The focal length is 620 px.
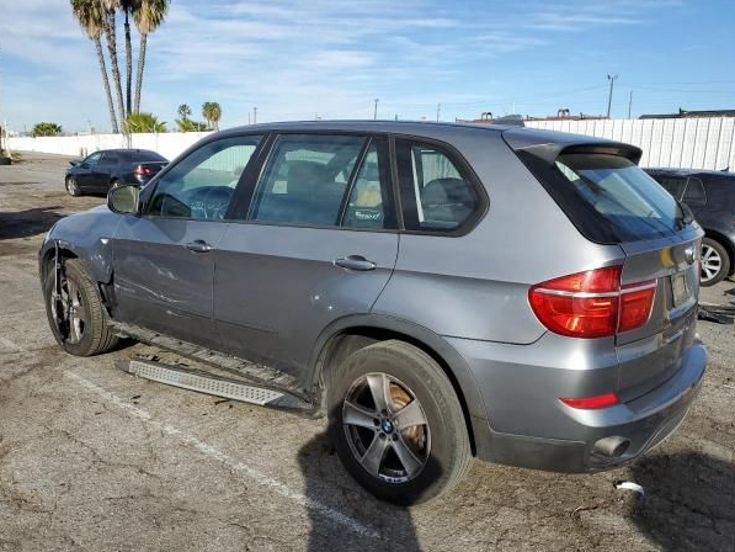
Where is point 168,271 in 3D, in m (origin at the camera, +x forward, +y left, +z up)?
(3.94, 1.25, 0.03)

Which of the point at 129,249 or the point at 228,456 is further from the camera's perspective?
the point at 129,249

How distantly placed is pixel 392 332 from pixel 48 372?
3.12 m

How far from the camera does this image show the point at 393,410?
2946mm

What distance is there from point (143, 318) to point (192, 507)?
167cm

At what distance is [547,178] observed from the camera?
2634mm

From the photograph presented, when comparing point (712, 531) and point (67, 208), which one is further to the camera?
point (67, 208)

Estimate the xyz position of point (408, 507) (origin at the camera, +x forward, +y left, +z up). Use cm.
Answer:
(300, -20, -111)

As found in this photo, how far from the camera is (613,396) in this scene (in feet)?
8.30

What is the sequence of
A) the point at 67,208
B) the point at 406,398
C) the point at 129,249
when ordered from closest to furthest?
the point at 406,398 < the point at 129,249 < the point at 67,208

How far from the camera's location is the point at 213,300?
367cm

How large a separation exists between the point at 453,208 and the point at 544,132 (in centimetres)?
67

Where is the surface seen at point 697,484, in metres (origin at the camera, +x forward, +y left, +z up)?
(3.25, -1.74, -1.10)

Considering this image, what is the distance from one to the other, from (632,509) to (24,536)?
2.81 meters

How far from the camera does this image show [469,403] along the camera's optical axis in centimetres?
268

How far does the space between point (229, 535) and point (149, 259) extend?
1.97 m

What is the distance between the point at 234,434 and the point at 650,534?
231cm

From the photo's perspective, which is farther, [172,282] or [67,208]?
[67,208]

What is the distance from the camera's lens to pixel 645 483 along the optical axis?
326 centimetres

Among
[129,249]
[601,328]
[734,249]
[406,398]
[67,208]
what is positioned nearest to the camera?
[601,328]

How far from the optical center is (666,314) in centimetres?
276

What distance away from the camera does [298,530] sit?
2.83m

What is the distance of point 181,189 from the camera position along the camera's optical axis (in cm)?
408
